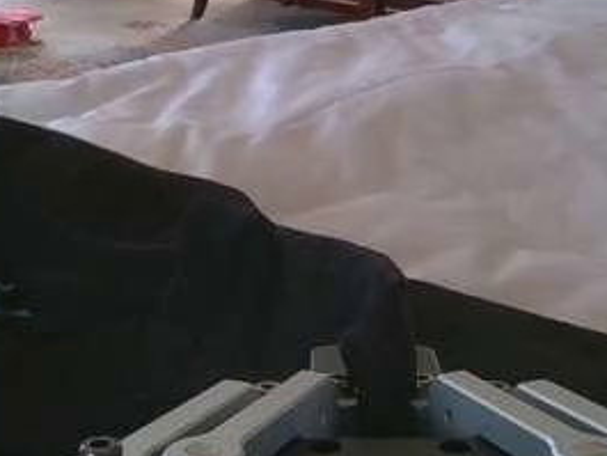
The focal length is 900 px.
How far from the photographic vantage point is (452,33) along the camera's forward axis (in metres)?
1.04

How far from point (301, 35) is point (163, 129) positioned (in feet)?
1.28

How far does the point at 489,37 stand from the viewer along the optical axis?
3.190ft

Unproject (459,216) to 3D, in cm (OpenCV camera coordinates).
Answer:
(9.2, -0.7, 53.1)

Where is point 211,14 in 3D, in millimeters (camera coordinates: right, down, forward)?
(-445, -1041, 4320)

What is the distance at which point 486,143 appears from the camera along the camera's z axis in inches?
25.22

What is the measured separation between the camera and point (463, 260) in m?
0.47

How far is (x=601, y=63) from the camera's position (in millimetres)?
861

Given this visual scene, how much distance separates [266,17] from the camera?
4.28m

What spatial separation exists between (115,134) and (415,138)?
21.0 centimetres

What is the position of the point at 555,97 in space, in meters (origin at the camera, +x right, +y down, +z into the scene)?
(0.213, -0.111, 0.747)

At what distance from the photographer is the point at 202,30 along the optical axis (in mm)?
3952

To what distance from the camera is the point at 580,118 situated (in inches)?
27.70

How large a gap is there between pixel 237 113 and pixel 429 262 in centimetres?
27.6

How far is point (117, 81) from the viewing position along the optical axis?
777 millimetres
